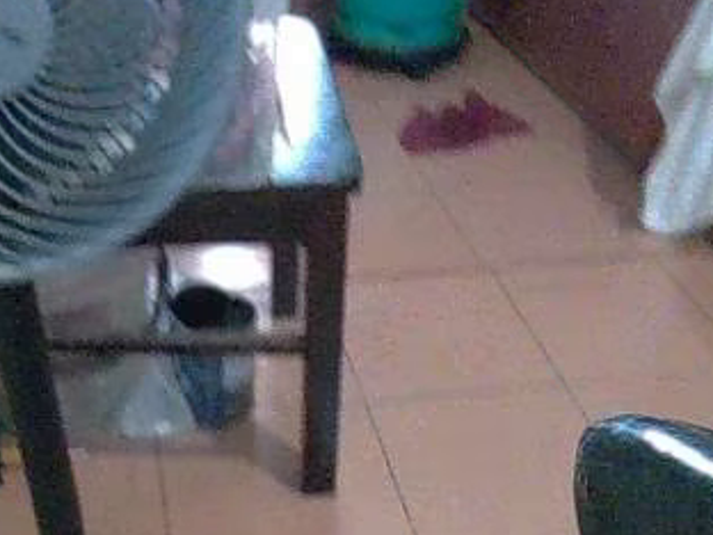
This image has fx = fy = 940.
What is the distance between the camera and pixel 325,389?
Roughly 96.8 cm.
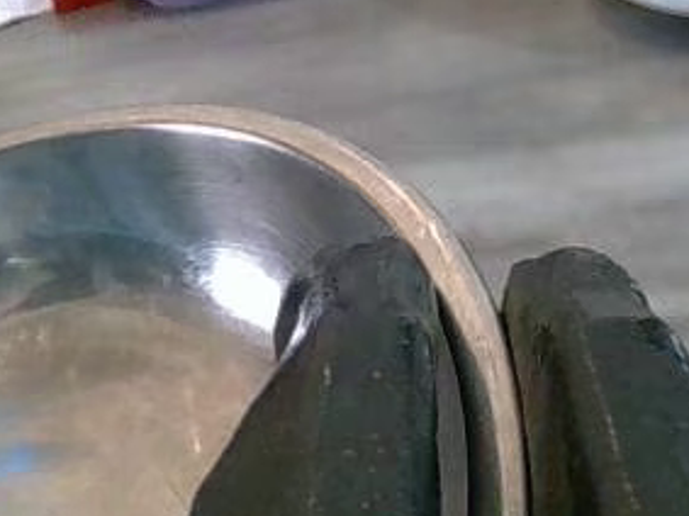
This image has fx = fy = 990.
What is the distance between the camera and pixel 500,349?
Roughly 9.3 cm.
